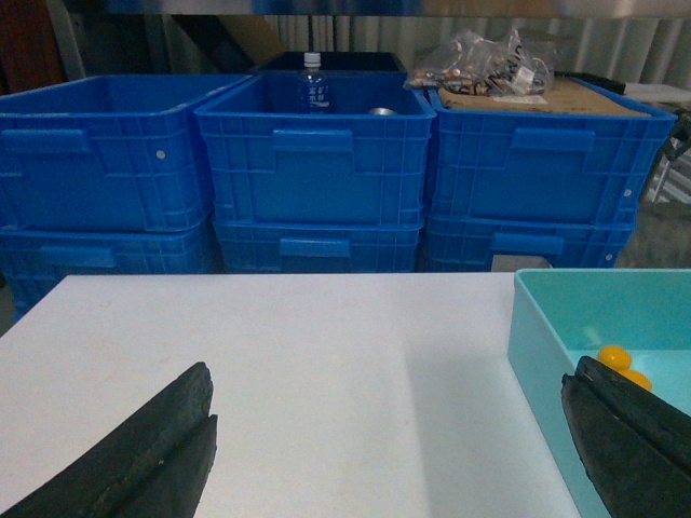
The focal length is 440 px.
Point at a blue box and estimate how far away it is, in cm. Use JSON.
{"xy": [288, 248], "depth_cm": 64.4}
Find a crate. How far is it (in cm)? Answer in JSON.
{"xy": [347, 166], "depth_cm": 59.1}
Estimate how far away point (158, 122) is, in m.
0.528
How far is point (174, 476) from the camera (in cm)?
8.0
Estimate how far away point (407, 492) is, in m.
0.336
